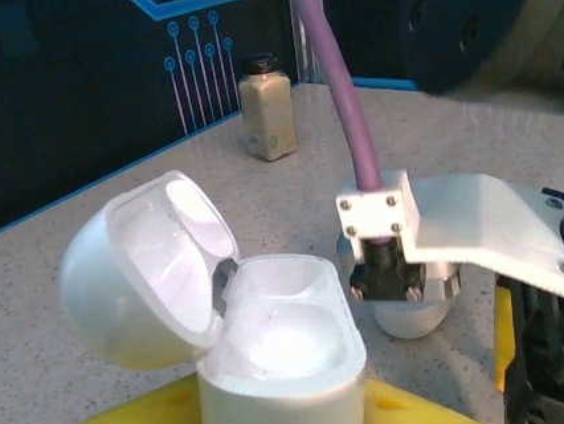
point (69, 166) depth estimate (centimeters) = 57.5
camera range to the white charging case located at (280, 354) (centimeters) = 6.5
range point (199, 68) to the white charging case located at (280, 354) (centimeters) = 67.8
farther from viewpoint point (233, 379) vs point (301, 86) = point (301, 86)
point (199, 68) distance from lens (centimeters) = 69.9
point (464, 297) z-depth (centimeters) = 32.3
closer: point (392, 40) or point (354, 347) = point (354, 347)
